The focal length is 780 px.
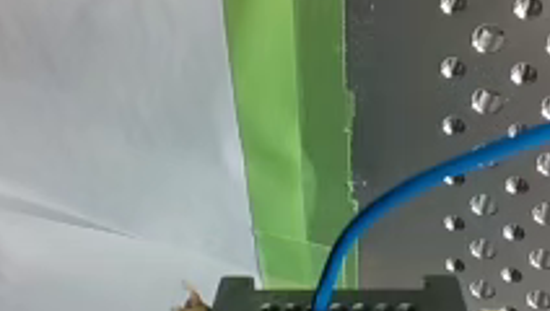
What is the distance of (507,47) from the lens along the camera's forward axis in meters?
0.22

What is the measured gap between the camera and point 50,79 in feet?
1.06

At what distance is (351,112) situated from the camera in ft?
0.84

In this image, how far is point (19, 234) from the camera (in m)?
0.41

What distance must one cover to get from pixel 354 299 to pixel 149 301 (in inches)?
10.77

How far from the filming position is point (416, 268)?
286mm

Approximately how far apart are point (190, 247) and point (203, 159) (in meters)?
0.06

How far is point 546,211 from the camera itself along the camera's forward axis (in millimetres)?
247

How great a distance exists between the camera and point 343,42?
0.24 meters

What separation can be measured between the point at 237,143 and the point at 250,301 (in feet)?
0.53

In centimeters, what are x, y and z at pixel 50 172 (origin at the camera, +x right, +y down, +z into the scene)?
(-10.1, 0.8, 36.3)

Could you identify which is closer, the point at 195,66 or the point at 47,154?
the point at 195,66

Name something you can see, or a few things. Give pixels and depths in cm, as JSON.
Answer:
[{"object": "green tape", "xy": [284, 63], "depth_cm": 25.5}, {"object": "white sheet", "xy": [32, 92], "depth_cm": 33.4}]

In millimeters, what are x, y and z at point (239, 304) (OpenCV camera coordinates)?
(-6, 25, 129)

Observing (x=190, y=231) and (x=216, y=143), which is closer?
(x=216, y=143)

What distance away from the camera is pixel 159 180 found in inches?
12.75

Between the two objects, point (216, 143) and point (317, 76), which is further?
point (216, 143)

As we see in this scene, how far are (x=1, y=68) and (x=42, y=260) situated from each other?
120 millimetres
